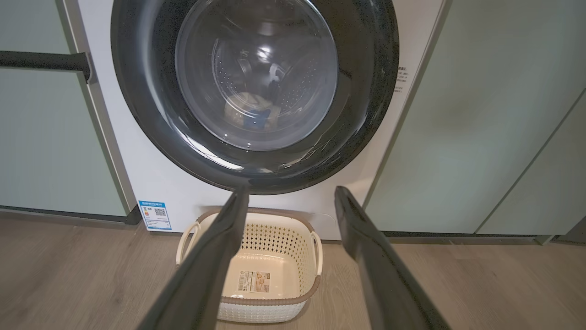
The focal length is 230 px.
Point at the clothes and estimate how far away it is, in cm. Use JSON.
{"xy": [251, 112], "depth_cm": 46.7}
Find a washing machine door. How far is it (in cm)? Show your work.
Location: (366, 91)
Opposite edges: (124, 97), (391, 97)
Apparent size = 391 - 124 = 267 px
Physical size ≈ 46.2 cm
Depth = focal length * physical size / apparent size = 230 * 46.2 / 267 = 39.8 cm
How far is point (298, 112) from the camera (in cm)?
46.0
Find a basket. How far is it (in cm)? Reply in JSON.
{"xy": [279, 235], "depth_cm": 61.5}
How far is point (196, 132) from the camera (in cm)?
45.5
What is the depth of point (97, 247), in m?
0.615
